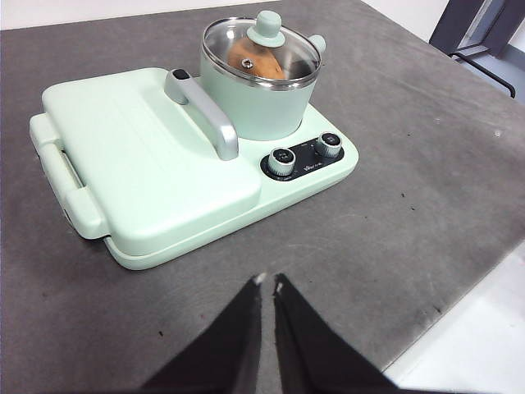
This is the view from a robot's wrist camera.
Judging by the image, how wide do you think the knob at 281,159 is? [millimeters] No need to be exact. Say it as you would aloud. thirty-four millimetres
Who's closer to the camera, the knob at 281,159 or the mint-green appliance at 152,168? the mint-green appliance
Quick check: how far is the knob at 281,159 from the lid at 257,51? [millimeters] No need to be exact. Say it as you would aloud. one hundred forty-three millimetres
